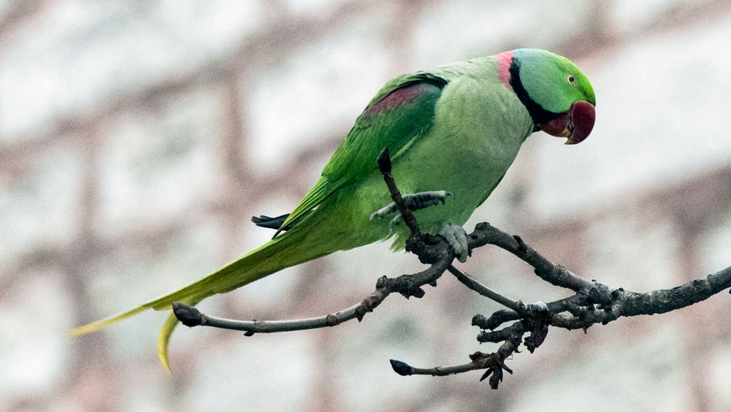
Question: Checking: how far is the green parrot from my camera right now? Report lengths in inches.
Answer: 34.9 in

